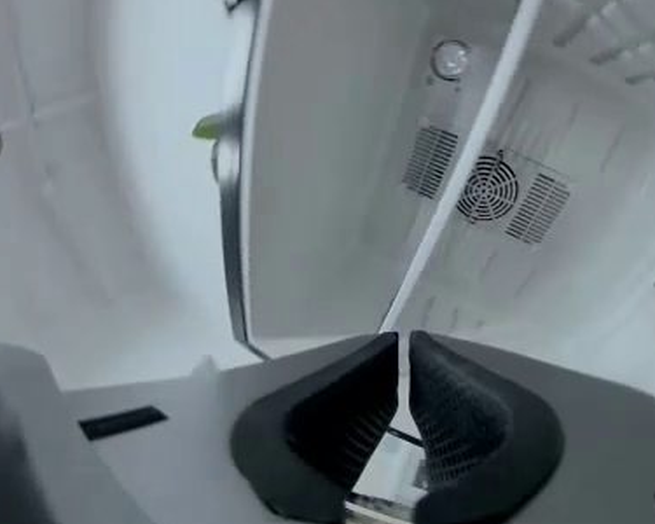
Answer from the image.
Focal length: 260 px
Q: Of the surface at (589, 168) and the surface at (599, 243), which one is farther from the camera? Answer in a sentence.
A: Depth comparison of the surface at (599, 243) and the surface at (589, 168): the farther is the surface at (599, 243).
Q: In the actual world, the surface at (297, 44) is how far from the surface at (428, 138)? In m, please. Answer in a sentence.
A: As the crow flies, the surface at (297, 44) to the surface at (428, 138) is 0.200 meters.
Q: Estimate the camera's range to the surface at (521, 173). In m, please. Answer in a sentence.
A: Measured from the camera, the surface at (521, 173) is 0.228 meters away.
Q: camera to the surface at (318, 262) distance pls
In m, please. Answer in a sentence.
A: Seen from the camera, the surface at (318, 262) lies at a depth of 0.301 meters.
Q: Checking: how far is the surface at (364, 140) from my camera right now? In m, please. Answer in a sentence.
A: The depth of the surface at (364, 140) is 0.244 meters.
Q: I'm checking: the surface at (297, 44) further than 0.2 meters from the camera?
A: No.
